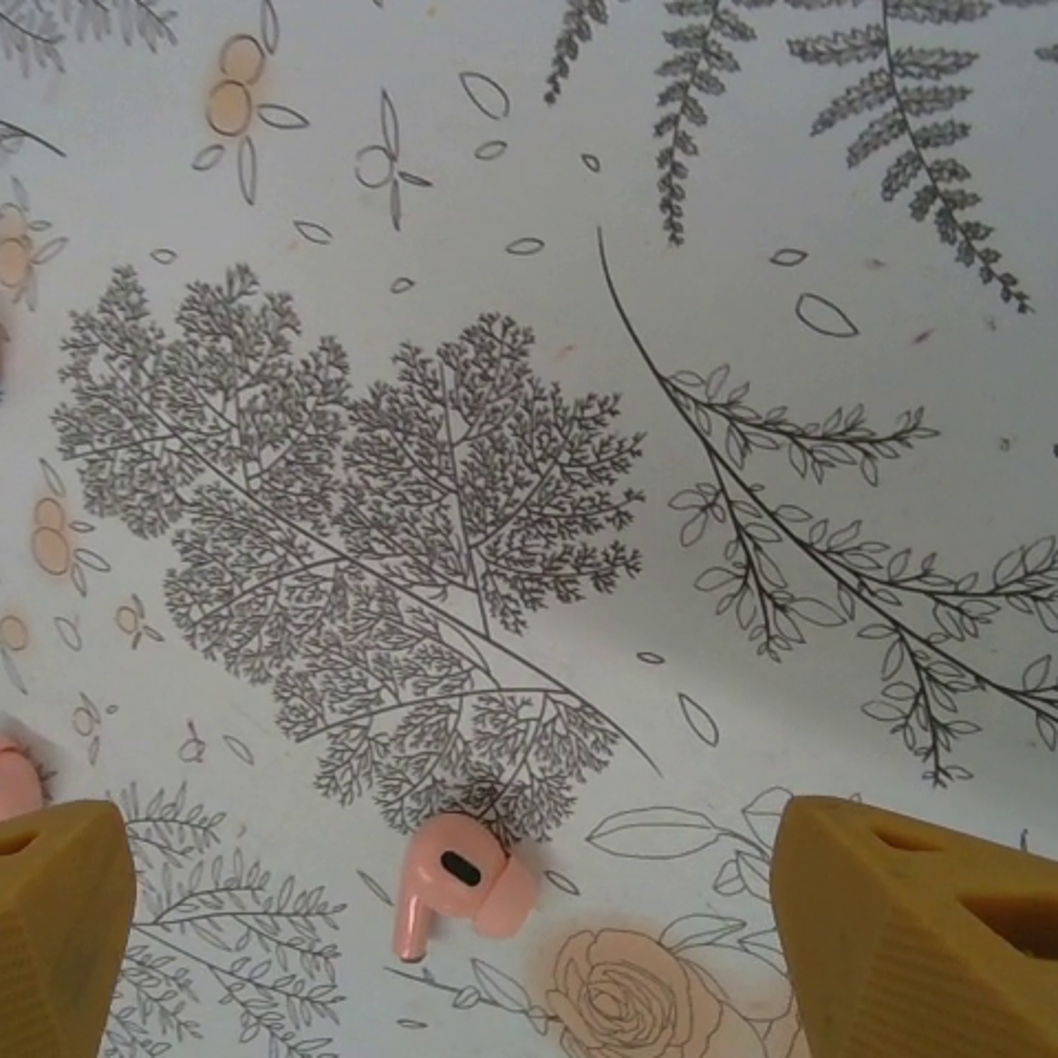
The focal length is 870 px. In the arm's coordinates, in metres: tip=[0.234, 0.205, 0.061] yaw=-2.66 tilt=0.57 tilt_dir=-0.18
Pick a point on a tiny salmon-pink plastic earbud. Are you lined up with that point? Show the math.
Tiny salmon-pink plastic earbud: at (450, 884)
Going straight down, the gripper lands at: (591, 711)
Offset right in the image ≈ -0.018 m
Offset up in the image ≈ -0.027 m
Image right, in the arm's axes = (cos(yaw), sin(yaw)) = (cos(-2.66), sin(-2.66)) = (-0.886, -0.463)
Image up, in the arm's axes = (-sin(yaw), cos(yaw)) = (0.463, -0.886)
Move = offset right × image right + offset up × image up = -0.018 × (-0.886, -0.463) + (-0.027) × (0.463, -0.886) = (0.003, 0.032) m
Goal = tip + move = (0.234, 0.205) + (0.003, 0.032) = (0.237, 0.237) m
Length of the move = √(0.003² + 0.032²) = 0.032 m
Lined up (within 0.02 m)? 0.032 ≥ 0.02, so no
